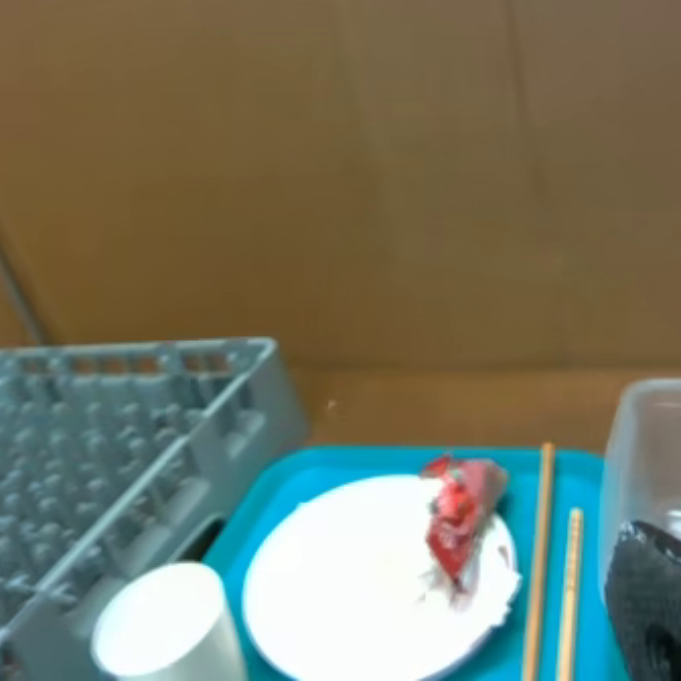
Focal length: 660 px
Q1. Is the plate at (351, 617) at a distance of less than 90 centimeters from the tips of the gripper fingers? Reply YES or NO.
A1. YES

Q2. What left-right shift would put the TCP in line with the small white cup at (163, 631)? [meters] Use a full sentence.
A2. The TCP must translate sideways to align with the small white cup at (163, 631), by 0.072 meters left.

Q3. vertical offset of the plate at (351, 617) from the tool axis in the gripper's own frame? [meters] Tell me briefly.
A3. Move the gripper 0.293 meters down.

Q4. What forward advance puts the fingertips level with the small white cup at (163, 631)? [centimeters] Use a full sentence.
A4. Looking down the gripper's axis, the fingertips are behind the small white cup at (163, 631) by 18.7 centimeters.

